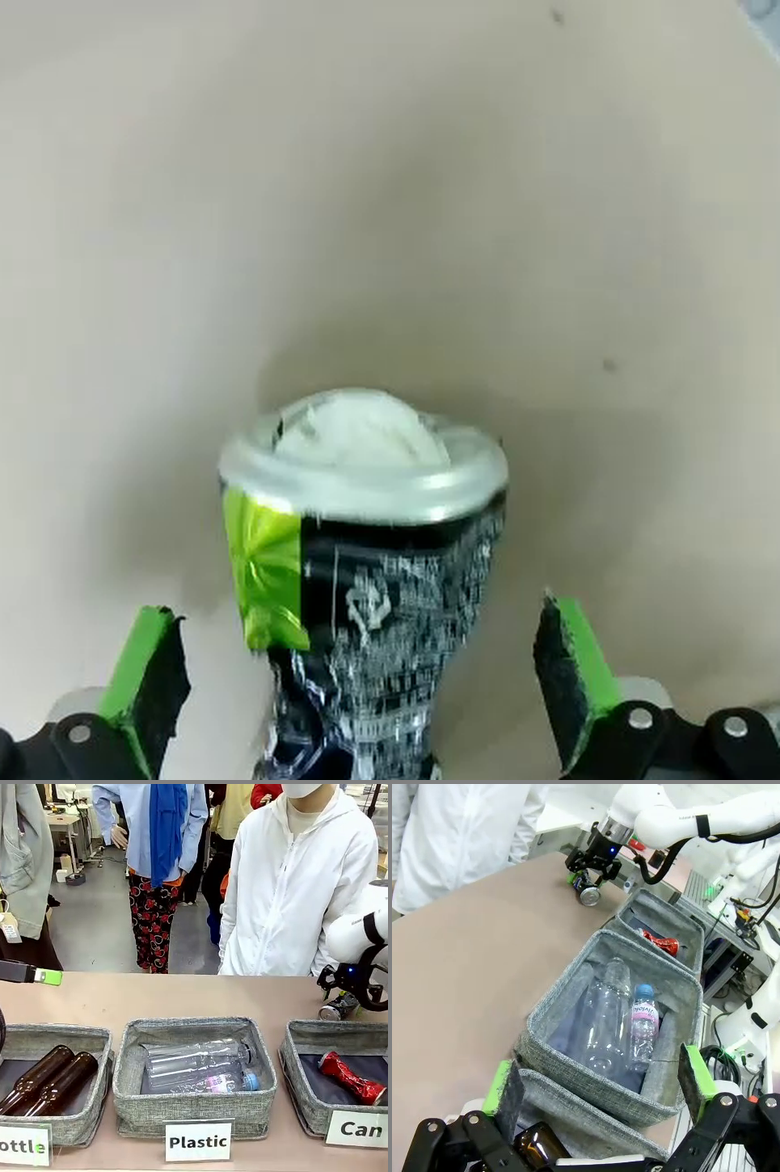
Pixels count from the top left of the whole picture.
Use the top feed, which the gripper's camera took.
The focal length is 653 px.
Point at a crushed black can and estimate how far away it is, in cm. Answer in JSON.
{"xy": [363, 577], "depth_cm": 10.8}
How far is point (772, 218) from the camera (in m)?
0.14
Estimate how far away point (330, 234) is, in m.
0.14
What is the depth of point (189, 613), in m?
0.17
